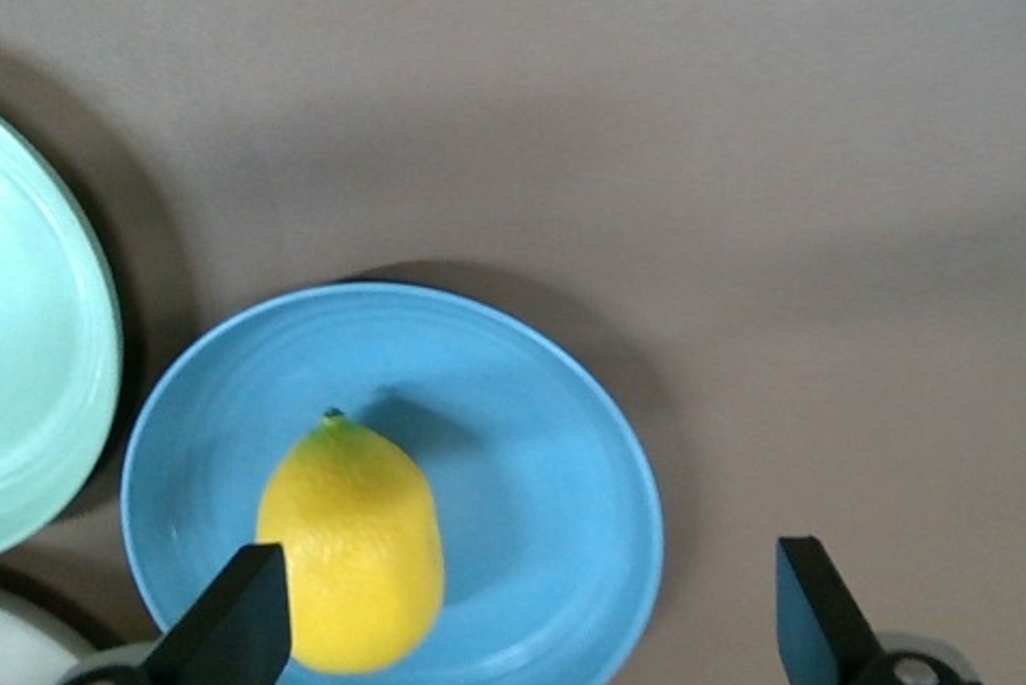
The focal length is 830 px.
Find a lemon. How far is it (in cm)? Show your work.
Location: (348, 503)
Edge pixels: (317, 428), (390, 664)
Span in the image = sqrt((390 - 317)**2 + (664 - 428)**2) = 247 px
Physical span ~ 8.2 cm
Depth = focal length * physical span / span in the image = 830 * 8.2 / 247 = 27.6 cm
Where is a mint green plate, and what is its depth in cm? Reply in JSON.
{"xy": [9, 321], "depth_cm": 30.3}
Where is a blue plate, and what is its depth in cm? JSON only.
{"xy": [533, 460], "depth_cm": 31.0}
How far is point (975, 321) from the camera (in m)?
0.301
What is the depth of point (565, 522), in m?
0.315
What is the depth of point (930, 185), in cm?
28.8
